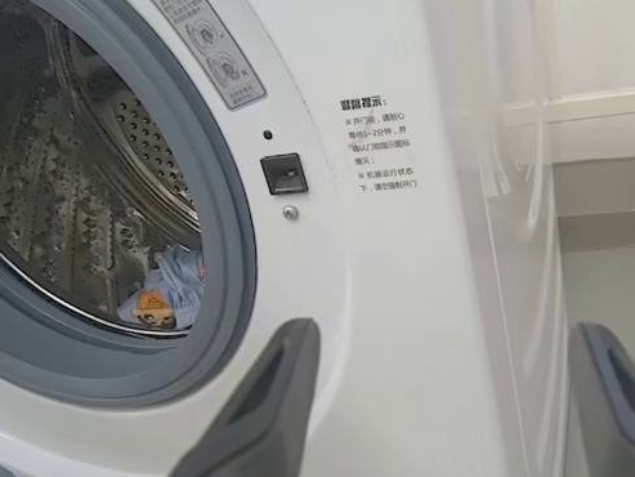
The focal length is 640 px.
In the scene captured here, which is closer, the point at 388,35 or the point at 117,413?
the point at 388,35

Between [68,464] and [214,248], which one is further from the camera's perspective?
[68,464]

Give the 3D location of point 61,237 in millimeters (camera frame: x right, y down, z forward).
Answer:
(-217, -1, 583)

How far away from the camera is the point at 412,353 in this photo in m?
0.33

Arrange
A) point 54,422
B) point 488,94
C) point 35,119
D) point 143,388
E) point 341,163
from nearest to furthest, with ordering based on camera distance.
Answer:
point 341,163
point 488,94
point 143,388
point 54,422
point 35,119

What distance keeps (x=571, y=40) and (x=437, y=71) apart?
746mm

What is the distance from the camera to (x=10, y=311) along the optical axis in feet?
1.75

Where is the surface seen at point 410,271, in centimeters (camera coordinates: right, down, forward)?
(4.6, 1.6, 30.8)

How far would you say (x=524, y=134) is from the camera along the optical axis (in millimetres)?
463

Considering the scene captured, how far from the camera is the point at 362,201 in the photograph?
11.76 inches

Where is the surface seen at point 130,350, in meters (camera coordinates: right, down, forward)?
(-0.139, 0.085, 0.509)

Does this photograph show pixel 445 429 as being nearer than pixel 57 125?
Yes

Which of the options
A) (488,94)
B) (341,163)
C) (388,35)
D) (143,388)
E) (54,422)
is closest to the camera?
(388,35)

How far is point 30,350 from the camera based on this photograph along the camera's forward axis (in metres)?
0.51

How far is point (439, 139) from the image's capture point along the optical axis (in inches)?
10.64

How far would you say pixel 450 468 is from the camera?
1.196ft

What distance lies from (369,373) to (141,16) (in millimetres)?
217

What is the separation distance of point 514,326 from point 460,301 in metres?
0.09

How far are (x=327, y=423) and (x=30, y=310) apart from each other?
0.951ft

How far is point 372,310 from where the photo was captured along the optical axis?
328mm

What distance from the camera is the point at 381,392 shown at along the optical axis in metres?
0.35

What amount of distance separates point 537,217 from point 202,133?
0.30 m

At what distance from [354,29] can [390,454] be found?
0.809ft
